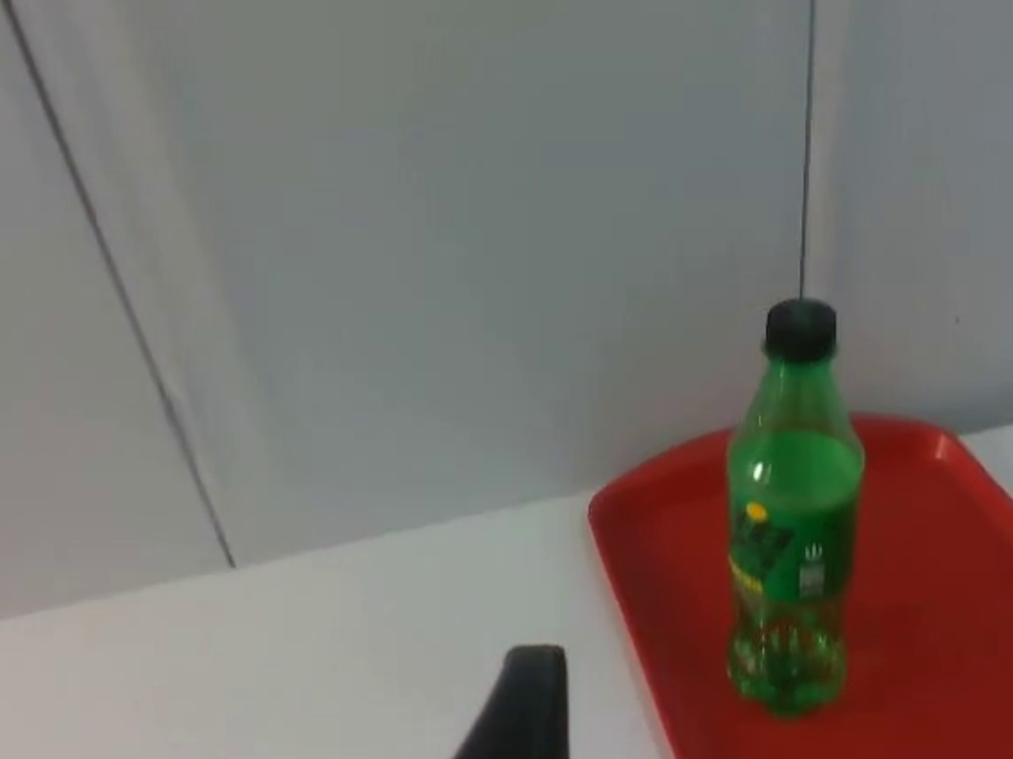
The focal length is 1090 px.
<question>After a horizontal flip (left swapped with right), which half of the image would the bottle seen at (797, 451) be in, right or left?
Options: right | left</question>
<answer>left</answer>
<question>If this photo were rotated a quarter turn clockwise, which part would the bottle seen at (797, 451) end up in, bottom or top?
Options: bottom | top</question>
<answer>bottom</answer>
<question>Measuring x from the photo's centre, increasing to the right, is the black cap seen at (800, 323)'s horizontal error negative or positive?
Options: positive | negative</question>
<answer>positive</answer>
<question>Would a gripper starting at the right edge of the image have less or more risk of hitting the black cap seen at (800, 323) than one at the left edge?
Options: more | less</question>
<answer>more</answer>
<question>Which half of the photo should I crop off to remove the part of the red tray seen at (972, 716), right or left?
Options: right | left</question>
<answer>right</answer>
